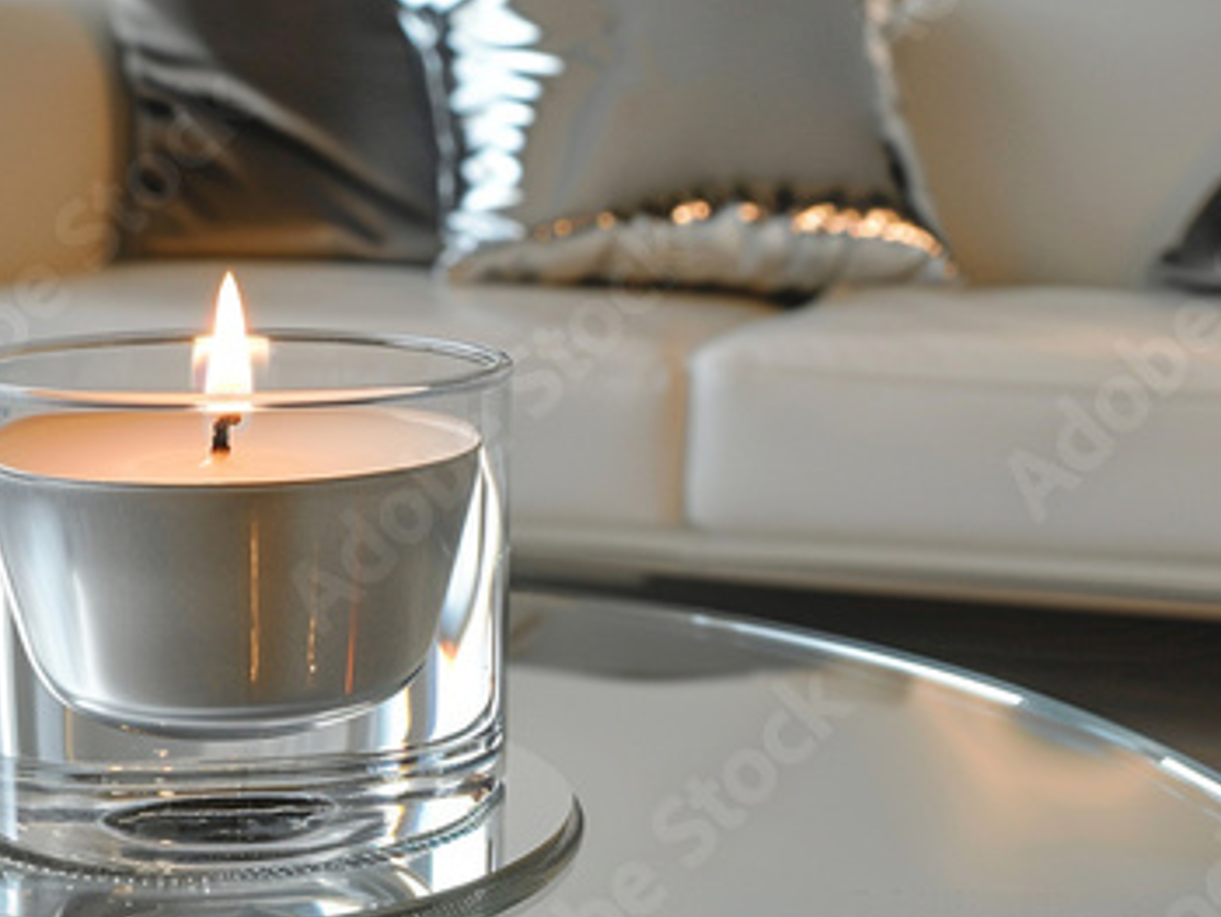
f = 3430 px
Query: What's the length of the vector from the silver satin pillow near (661, 106) to the sofa seat cushion near (549, 339)? A rough figure will do.
Result: 1 ft or so.
Query: The silver satin pillow near (661, 106) — depth? A rough figure will do.
Result: 9 ft, roughly.
